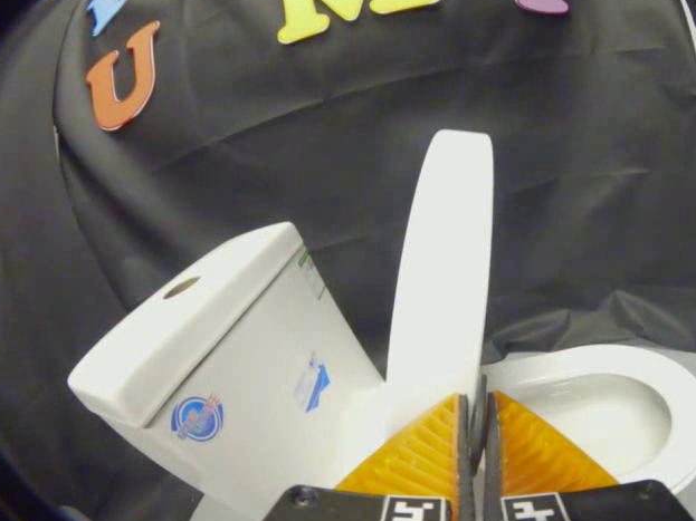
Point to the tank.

(241,373)

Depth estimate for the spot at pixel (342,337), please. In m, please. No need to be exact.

about 0.53 metres

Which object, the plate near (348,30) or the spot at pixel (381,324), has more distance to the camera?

not in view

